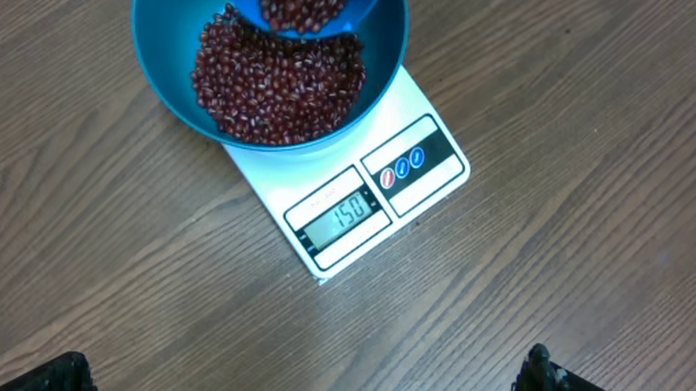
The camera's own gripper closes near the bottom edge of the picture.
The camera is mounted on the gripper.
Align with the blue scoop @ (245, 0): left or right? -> Left.
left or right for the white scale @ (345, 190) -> Right.
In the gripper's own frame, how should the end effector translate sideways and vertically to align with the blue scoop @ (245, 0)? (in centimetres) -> Left by 4.7cm / up by 7.5cm.
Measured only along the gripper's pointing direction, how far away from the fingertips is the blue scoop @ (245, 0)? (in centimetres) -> Approximately 27.5cm.
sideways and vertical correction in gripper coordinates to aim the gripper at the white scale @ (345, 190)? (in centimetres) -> Right by 2.5cm / down by 5.9cm.
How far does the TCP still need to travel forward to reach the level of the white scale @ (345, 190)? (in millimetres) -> Approximately 250mm.
